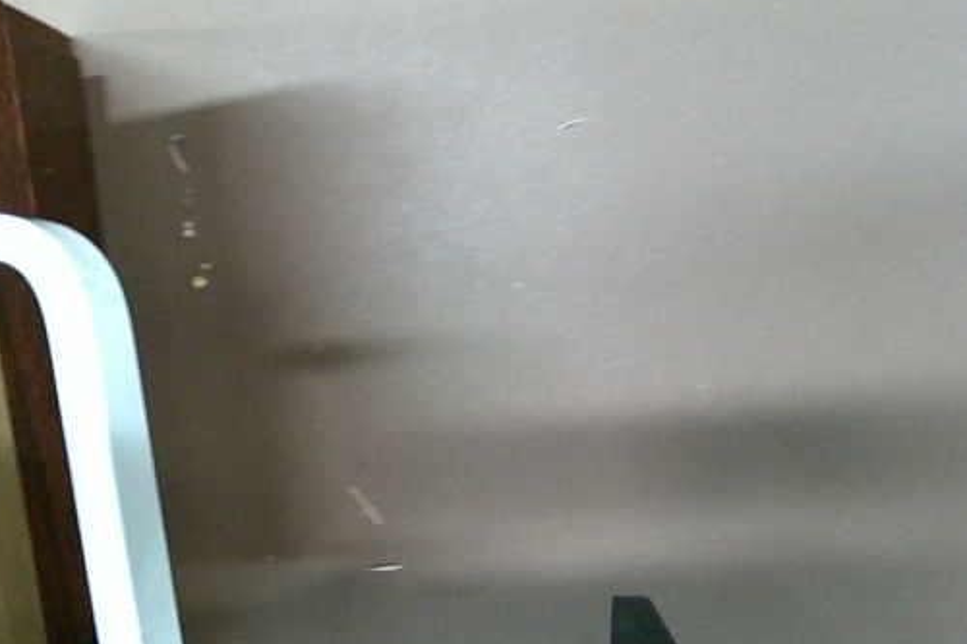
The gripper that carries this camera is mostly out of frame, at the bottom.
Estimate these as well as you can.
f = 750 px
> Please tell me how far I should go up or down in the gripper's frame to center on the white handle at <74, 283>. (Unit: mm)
74 up
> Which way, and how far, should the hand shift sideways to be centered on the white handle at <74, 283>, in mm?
47 left
